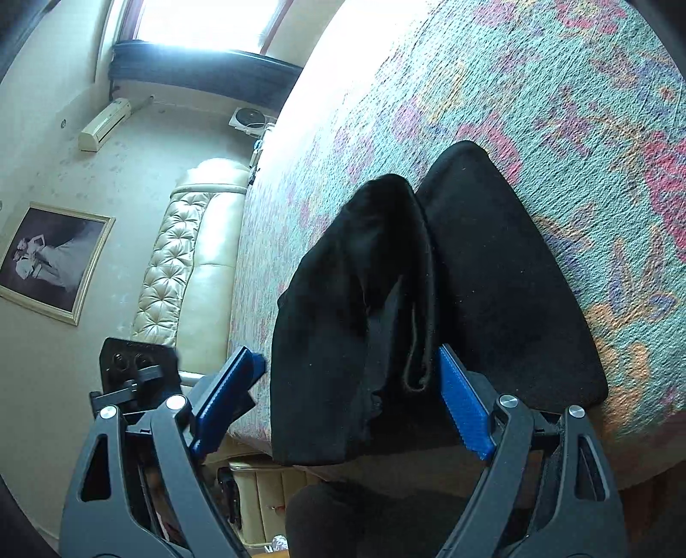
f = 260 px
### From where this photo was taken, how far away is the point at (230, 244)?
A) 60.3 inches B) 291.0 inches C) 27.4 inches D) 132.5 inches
A) 60.3 inches

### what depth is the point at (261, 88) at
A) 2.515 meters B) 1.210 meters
A) 2.515 meters

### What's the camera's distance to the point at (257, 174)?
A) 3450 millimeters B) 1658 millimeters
B) 1658 millimeters

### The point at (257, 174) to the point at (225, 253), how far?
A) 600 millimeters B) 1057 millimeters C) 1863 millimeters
A) 600 millimeters

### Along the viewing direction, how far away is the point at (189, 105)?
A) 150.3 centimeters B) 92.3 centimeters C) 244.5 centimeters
C) 244.5 centimeters

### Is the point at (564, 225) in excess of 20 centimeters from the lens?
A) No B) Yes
A) No

